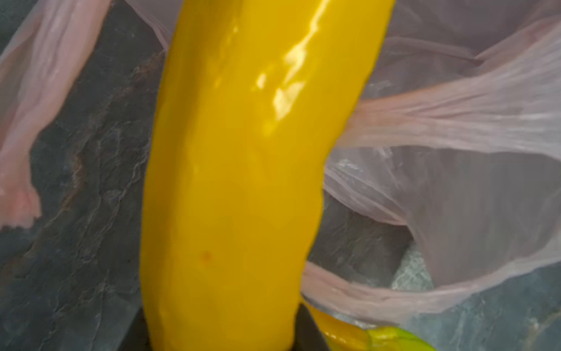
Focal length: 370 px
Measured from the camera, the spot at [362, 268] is 0.244 m away.
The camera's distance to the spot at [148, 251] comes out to 0.067 m.
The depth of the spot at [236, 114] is 0.056 m.
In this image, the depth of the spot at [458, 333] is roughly 0.254 m.
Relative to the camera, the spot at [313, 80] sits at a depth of 0.058 m.
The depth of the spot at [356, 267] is 0.243 m.
